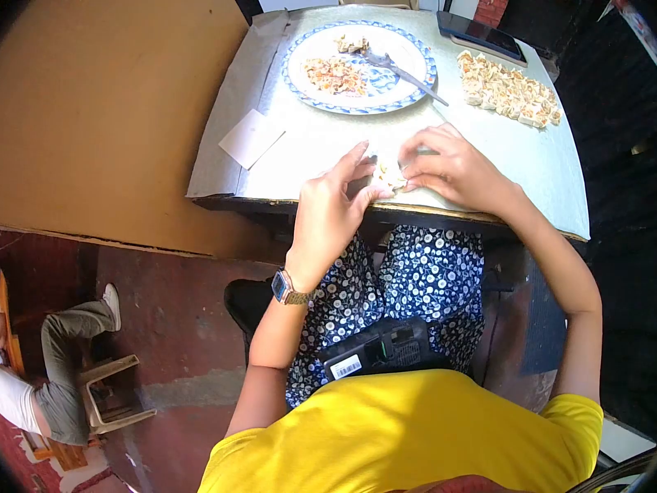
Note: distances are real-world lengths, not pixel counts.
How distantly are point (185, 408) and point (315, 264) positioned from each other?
106.5 centimetres

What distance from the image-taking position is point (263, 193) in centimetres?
30.0

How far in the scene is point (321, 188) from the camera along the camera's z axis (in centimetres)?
22.1

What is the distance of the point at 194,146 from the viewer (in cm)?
31.2

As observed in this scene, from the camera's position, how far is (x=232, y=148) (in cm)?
31.3

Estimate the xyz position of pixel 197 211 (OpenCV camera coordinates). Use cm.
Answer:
(-21.2, -5.7, 36.7)

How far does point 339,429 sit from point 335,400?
0.041 meters

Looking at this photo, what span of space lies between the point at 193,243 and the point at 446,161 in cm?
39.5

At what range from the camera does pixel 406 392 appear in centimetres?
23.1

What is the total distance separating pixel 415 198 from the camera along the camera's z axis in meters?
0.277

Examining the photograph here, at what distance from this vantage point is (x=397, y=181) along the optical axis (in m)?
0.270

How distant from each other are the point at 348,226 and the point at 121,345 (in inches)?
51.00

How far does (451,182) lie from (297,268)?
178 mm

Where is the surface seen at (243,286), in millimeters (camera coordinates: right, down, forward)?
(-142, 66, 404)

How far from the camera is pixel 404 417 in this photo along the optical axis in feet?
0.651

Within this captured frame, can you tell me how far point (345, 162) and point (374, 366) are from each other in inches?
12.95

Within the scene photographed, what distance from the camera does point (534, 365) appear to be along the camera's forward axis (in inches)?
24.79

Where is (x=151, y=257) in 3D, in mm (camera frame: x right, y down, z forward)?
(-760, 47, 887)
